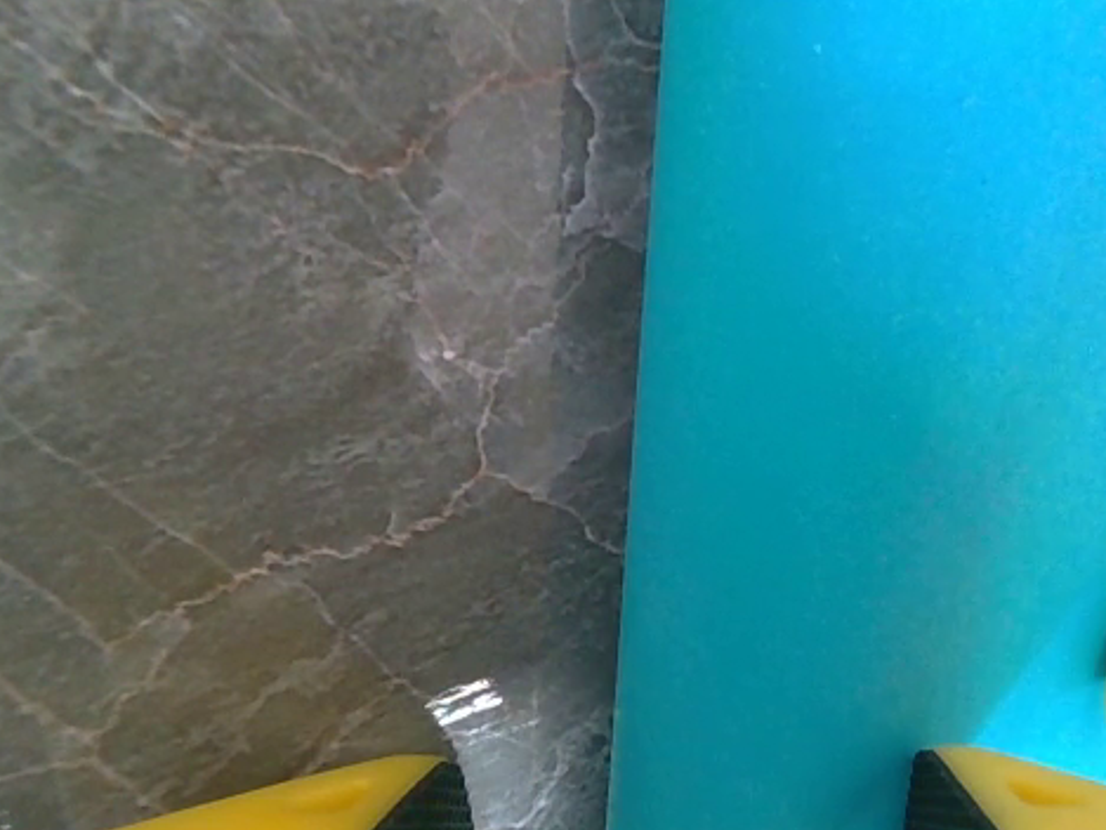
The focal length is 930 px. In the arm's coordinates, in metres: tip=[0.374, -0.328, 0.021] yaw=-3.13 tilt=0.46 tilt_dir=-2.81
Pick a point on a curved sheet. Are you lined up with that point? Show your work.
Curved sheet: at (979, 121)
Where the gripper would land: (671, 774)
Gap right in the image ≈ 0.034 m
Gap up in the image ≈ 0.064 m
Image right, in the arm's axes = (cos(yaw), sin(yaw)) = (cos(-3.13), sin(-3.13)) = (-1.000, -0.012)
Image up, in the arm's axes = (-sin(yaw), cos(yaw)) = (0.012, -1.000)
Move = gap right × image right + gap up × image up = 0.034 × (-1.000, -0.012) + 0.064 × (0.012, -1.000) = (-0.033, -0.064) m
Goal = tip + move = (0.374, -0.328) + (-0.033, -0.064) = (0.341, -0.392) m
Length of the move = √((-0.033)² + (-0.064)²) = 0.072 m
Lined up (within 0.02 m)? 0.072 ≥ 0.02, so no
